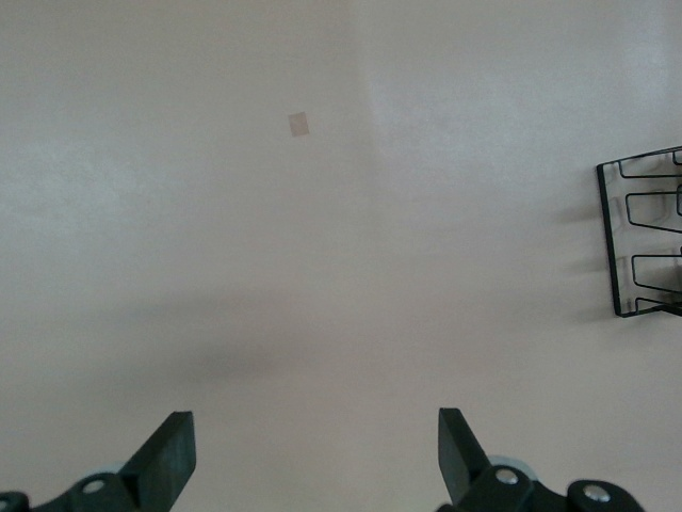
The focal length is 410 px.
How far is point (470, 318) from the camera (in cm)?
60.0
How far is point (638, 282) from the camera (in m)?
0.60
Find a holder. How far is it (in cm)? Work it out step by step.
Pixel: (615, 236)
Edge pixels: (638, 155), (638, 315)
Size in pixels = 315 - 155 = 160 px
True size ≈ 23.1 cm
Distance = focal length × true size / size in pixels = 410 × 23.1 / 160 = 59.2 cm
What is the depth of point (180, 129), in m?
0.56
